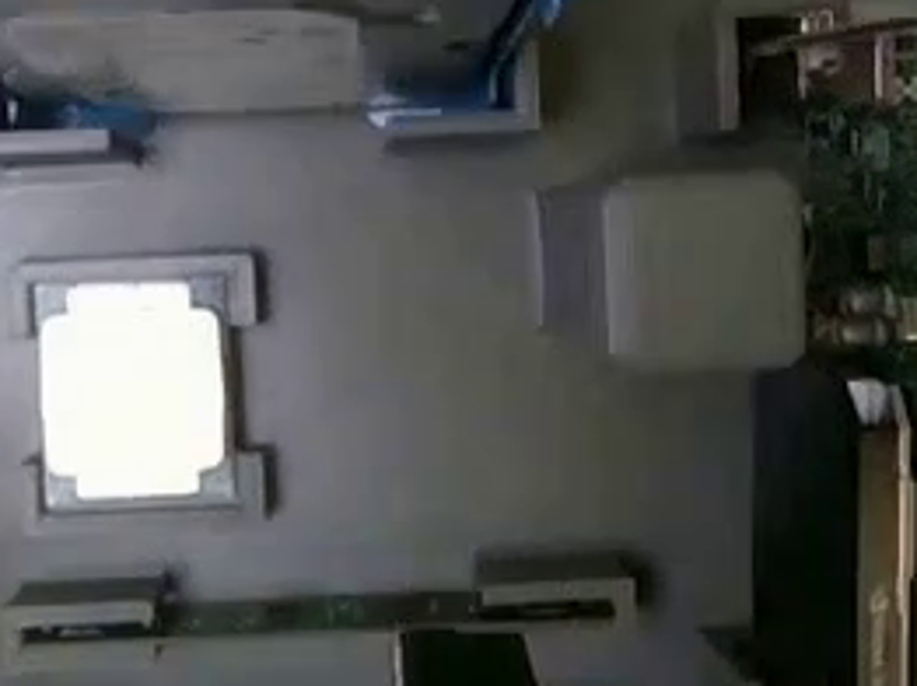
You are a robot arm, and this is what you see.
[request] Looking at the picture, what's the actual width of the CPU? (Unit: centimetres)
[reply] 4.6 centimetres
[request] Please give distance of the CPU at (141, 383) from the grey tray at (638, 558). (Unit: centimetres)
[reply] 12.7 centimetres
